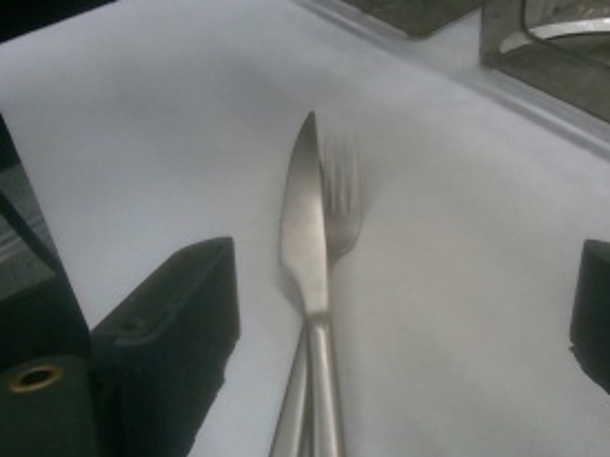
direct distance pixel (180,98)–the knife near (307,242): 18 centimeters
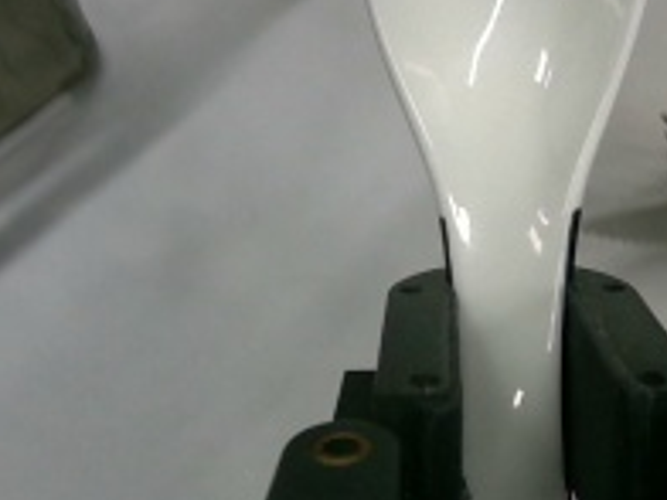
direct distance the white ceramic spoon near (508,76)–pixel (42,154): 13 centimeters
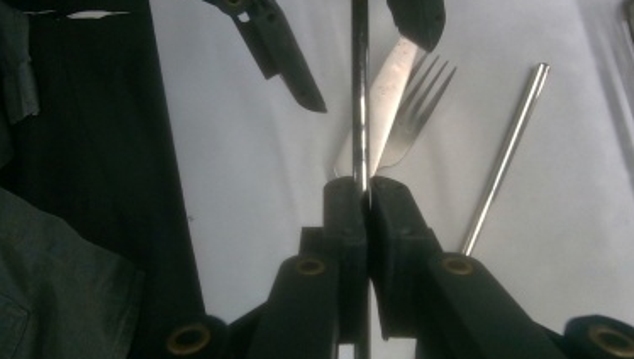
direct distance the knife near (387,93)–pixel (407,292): 13 centimeters
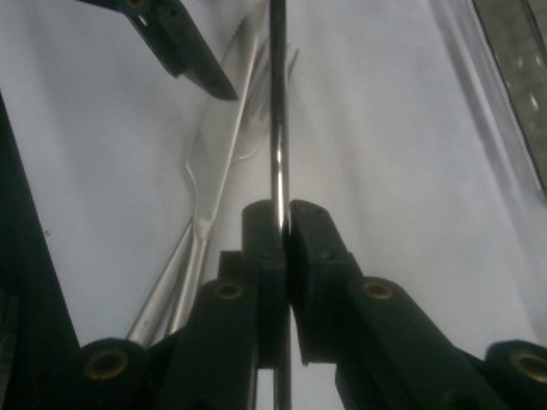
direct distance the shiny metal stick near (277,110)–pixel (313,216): 3 centimeters
